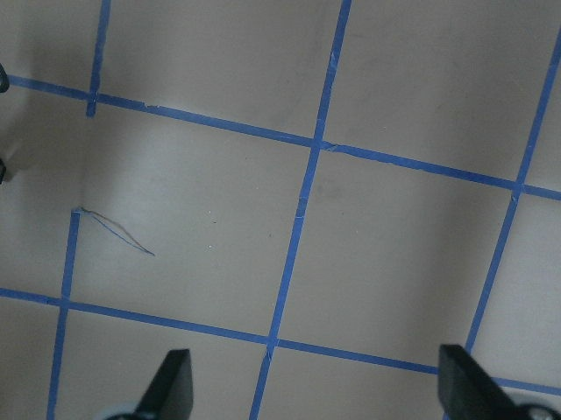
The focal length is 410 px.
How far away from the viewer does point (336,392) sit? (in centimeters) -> About 50.3 cm.
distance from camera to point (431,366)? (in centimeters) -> About 50.1 cm.
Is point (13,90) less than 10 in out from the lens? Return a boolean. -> False
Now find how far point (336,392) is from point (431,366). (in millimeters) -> About 122 mm.
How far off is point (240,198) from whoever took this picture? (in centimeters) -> About 45.9 cm.
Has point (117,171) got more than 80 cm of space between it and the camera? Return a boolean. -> False
